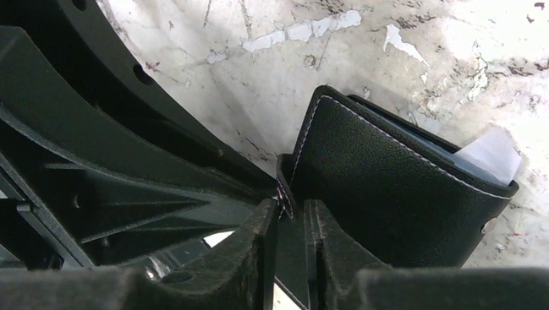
The real-world distance between the point at 457,90 and the point at 532,202 is approximately 0.05 meters.
Measured in 3D, the distance from the point at 11,264 to the point at 118,241 is 0.04 meters.
When the point at 11,264 and the point at 157,259 are compared by distance to the camera, the closer is the point at 11,264.
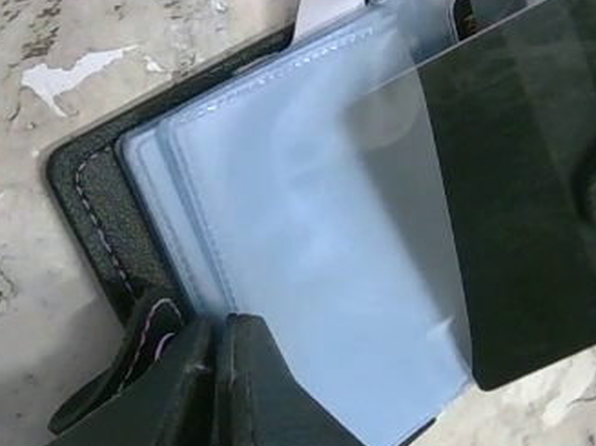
The real-world distance between the point at 164,141 and the point at 210,8 is approximately 0.03 meters.
Measured in 3D, the distance from the point at 261,126 to the point at 587,364 is 0.15 meters.
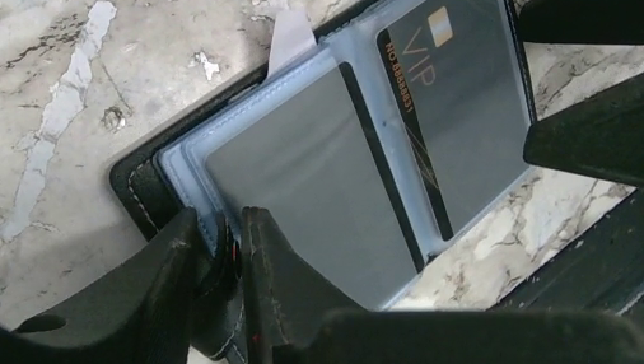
The real-world distance between the point at 390,108 and the point at 336,270 is approximately 0.05 meters.
Measured in 3D, the distance from the point at 247,82 to the point at 47,182 is 0.06 meters.
